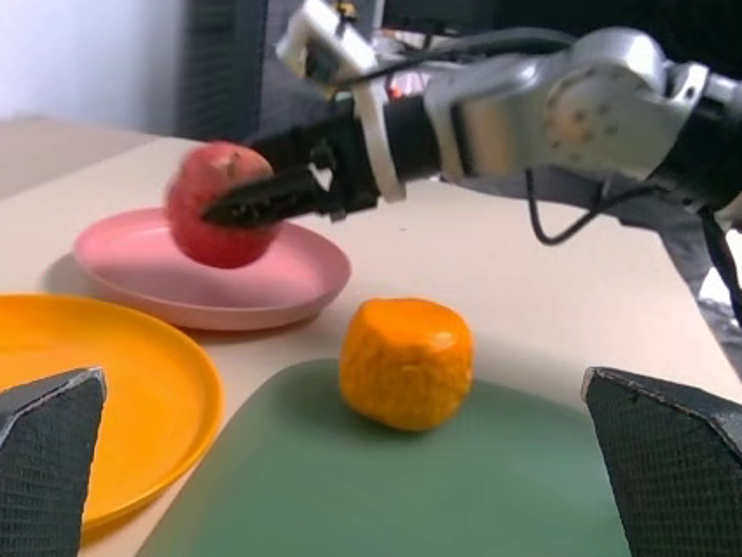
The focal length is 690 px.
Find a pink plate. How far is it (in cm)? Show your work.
Location: (130, 252)
Edge pixels: (76, 257), (341, 288)
Size in the image = sqrt((341 - 76)**2 + (288 - 257)**2) = 267 px
Actual size ~ 17.9 cm
Distance from the camera = focal length * actual size / size in the image = 690 * 17.9 / 267 = 46.3 cm
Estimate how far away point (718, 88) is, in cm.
32.3
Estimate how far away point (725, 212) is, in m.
0.340
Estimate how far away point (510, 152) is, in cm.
35.6
